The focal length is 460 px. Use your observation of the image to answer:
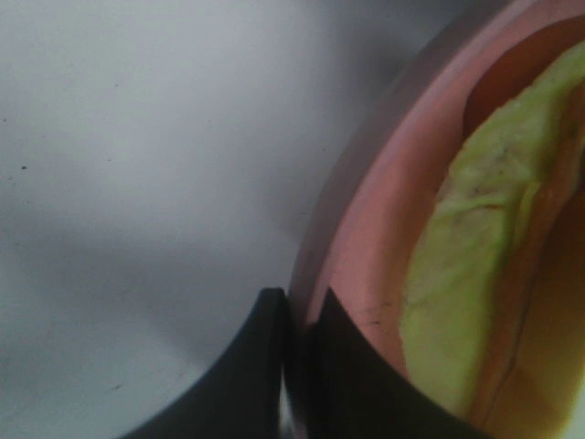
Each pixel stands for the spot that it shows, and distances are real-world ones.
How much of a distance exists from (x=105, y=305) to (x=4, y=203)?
0.210ft

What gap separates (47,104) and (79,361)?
12.0cm

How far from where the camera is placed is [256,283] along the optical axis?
25.0cm

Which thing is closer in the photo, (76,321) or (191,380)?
(76,321)

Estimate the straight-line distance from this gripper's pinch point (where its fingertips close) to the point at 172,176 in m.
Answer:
0.11

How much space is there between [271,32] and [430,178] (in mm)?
126

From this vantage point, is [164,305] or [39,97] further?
[164,305]

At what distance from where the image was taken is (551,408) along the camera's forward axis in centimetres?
11.3

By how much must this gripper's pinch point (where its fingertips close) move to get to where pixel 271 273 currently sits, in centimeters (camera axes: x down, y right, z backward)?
(0.8, -1.2, -13.1)

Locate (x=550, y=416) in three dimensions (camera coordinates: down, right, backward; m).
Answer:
(0.053, 0.064, -0.114)

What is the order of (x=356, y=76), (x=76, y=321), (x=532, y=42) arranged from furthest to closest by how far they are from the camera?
(x=356, y=76) > (x=76, y=321) > (x=532, y=42)

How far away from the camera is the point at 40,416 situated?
21.8 cm

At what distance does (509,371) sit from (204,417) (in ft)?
0.29

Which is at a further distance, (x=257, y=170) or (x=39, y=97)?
(x=257, y=170)

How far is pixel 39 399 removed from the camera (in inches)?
8.46

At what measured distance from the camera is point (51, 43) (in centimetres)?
17.1

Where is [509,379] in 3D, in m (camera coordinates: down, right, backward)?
(0.046, 0.056, -0.120)

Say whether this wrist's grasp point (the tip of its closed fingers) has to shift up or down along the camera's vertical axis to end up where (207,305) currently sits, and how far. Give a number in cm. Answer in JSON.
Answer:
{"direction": "down", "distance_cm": 2.4}

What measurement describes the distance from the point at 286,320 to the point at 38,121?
13.3 cm

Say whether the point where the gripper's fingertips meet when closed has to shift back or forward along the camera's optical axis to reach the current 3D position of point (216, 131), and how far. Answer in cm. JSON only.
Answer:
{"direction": "forward", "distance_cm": 8.9}

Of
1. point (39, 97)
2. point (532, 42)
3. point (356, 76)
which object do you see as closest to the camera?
point (532, 42)

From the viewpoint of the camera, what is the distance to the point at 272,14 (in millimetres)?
205

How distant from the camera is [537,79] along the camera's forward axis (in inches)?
4.27

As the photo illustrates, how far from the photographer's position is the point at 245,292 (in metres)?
0.25

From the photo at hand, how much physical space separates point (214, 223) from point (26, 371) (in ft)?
0.35

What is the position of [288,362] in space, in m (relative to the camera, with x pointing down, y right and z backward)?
(0.036, -0.001, -0.103)

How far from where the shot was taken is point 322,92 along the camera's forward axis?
0.753ft
